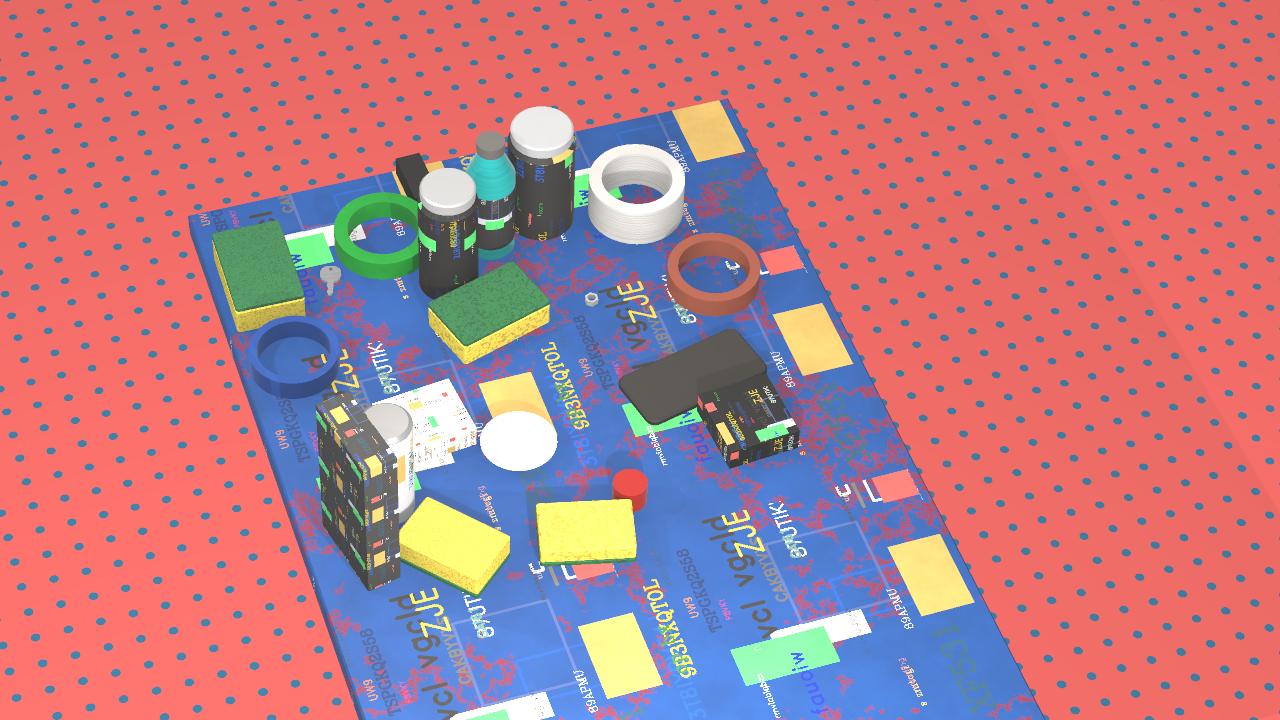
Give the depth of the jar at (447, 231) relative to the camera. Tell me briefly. About 3.3 m from the camera.
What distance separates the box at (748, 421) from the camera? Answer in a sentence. That's 3.3 m.
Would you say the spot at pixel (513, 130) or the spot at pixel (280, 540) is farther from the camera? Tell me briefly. Probably the spot at pixel (280, 540).
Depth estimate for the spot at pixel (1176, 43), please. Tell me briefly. Depth: 4.6 m.
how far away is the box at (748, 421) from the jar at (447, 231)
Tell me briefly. Looks like 0.4 m.
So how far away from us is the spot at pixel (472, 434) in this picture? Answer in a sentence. It's roughly 3.3 m from the lens.
